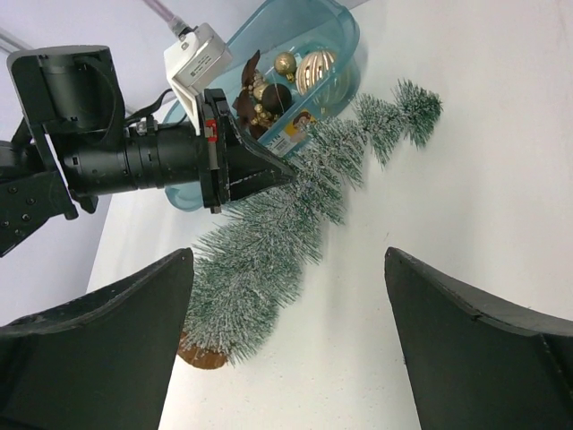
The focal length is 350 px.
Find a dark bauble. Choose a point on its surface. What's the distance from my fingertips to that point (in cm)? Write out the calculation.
Where the fingertips would meet: pixel (287, 257), depth ≈ 14.9 cm
Dark bauble: pixel (277, 98), depth ≈ 53.4 cm
Ahead = object depth − fingertip depth = 53.4 − 14.9 = 38.5 cm
Right of the fingertips ≈ -1.8 cm
Down from the fingertips ≈ -19.9 cm
Distance = √(ahead² + right² + down²) = √(38.5² + (-1.8)² + (-19.9)²) = 43.4 cm
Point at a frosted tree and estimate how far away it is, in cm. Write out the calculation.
Position in the image: (252, 260)
Opposite edges: (184, 350), (402, 81)
Apparent span = √((402 − 184)² + (350 − 81)²) = 346 px
True span ≈ 42.8 cm
Distance from the camera = focal length × true span ÷ apparent span = 350 × 42.8 ÷ 346 = 43.3 cm
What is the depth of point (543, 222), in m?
0.31
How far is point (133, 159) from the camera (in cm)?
28.7
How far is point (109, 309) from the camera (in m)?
0.08
